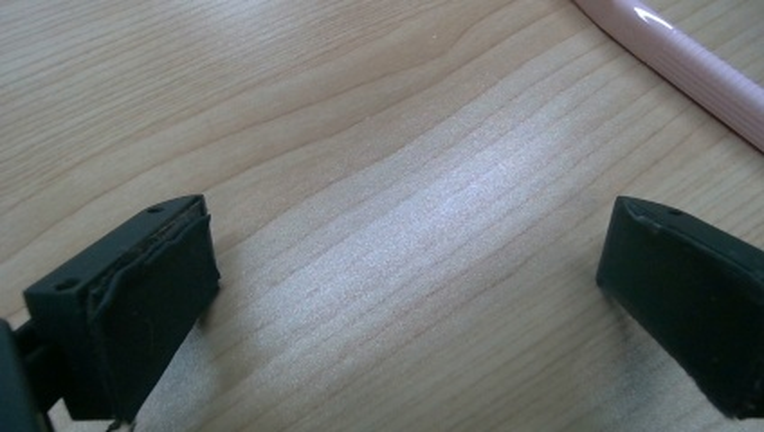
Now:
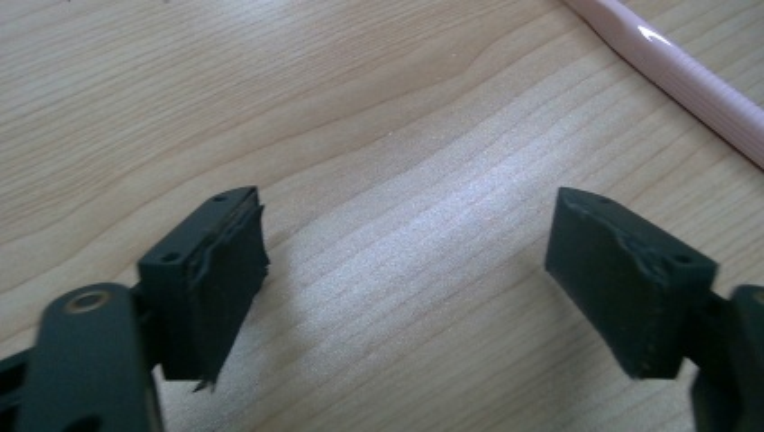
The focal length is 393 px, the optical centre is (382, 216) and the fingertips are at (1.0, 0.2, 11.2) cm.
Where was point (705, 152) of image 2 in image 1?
[701, 134]
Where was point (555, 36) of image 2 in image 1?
[541, 16]
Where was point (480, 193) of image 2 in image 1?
[464, 180]
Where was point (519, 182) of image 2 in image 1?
[506, 168]
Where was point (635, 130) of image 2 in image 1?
[627, 112]
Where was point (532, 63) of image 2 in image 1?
[517, 44]
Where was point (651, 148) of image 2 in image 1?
[645, 131]
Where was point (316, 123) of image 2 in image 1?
[287, 108]
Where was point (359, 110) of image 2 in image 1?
[333, 94]
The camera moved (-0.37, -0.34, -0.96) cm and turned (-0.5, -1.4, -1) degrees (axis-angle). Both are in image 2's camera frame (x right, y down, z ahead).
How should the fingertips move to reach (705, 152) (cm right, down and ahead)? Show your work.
Match in image 1: (701, 134)
Lens distortion: small
Corrected for the turn = (701, 134) rotated by (0.5, 1.4, 1) degrees = (719, 134)
Parallax in y = 134 - 152 = -18 px
Pixels from centre = 134 - 216 = -82 px
Depth = (focal length * move down - pixels from centre * move ahead) / parallax = (393 * (-0.34) - (-82) * (-0.96)) / (-18) = (-133.62 - 78.72) / (-18) = -212.34 / (-18) = 11.8 cm
Right of the camera = (x - centre x) * depth / focal length = (705 - 382) * 11.8 / 393 = 9.7 cm
Down from the camera = (y - centre y) * depth / focal length = (152 - 216) * 11.8 / 393 = -1.9 cm
Offset = (right, down, depth) - fingertips = (9.7, -1.9, 11.8) - (1.0, 0.2, 11.2) = (8.7, -2.1, 0.6) cm
Between the fingers? no
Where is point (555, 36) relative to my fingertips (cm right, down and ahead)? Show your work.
Match in image 1: (541, 16)
Lens distortion: small
Corrected for the turn = (541, 16) rotated by (0.5, 1.4, 1) degrees = (557, 12)
Parallax in y = 12 - 36 = -24 px
Pixels from centre = 12 - 216 = -204 px
Depth = (focal length * move down - pixels from centre * move ahead) / parallax = (393 * (-0.34) - (-204) * (-0.96)) / (-24) = (-133.62 - 195.84) / (-24) = -329.46 / (-24) = 13.7 cm
Right of the camera = (x - centre x) * depth / focal length = (555 - 382) * 13.7 / 393 = 6.0 cm
Down from the camera = (y - centre y) * depth / focal length = (36 - 216) * 13.7 / 393 = -6.3 cm
Offset = (right, down, depth) - fingertips = (6.0, -6.3, 13.7) - (1.0, 0.2, 11.2) = (5.0, -6.5, 2.5) cm
Between the fingers? no
